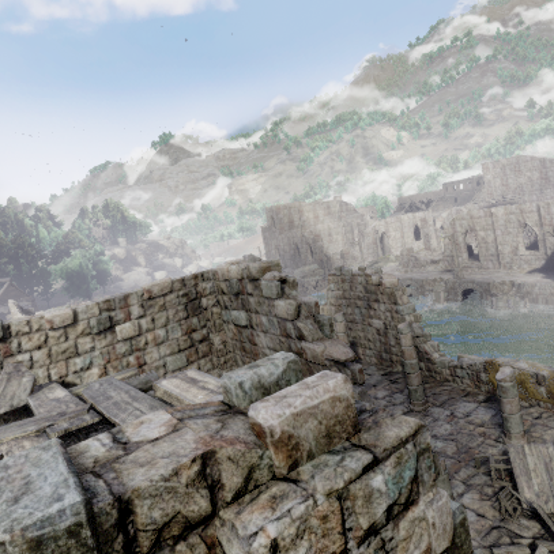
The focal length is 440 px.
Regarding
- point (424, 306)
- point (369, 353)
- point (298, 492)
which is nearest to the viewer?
point (298, 492)

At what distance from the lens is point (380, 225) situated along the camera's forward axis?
237 ft

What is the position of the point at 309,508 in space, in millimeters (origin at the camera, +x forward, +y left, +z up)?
(2201, -152, -1086)

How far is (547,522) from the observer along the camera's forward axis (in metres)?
10.2

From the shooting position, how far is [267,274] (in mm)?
10552

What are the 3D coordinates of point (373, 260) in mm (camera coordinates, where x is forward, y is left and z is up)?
(70724, -15499, 2911)

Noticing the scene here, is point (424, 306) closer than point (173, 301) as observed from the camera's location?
No

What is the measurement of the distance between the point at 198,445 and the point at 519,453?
1284 cm

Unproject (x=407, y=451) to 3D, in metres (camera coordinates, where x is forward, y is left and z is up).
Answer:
(2.59, -0.73, -0.96)

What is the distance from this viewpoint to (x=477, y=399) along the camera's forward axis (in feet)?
56.8

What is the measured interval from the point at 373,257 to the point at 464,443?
58.8 meters

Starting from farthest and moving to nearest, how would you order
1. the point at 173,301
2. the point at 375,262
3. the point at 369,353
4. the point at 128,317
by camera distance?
1. the point at 375,262
2. the point at 369,353
3. the point at 173,301
4. the point at 128,317

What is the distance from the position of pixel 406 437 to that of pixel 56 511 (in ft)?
5.90

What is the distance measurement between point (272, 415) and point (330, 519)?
1.77 feet

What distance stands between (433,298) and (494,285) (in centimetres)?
616

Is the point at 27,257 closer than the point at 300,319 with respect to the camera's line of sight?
No

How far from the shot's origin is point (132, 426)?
263cm

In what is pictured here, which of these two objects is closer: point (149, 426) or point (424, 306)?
point (149, 426)

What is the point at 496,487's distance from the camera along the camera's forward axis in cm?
1247

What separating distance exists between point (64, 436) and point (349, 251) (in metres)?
71.6

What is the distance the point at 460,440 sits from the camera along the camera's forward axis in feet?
49.0

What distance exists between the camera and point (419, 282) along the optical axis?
49.8m

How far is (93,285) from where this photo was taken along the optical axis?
6430 cm
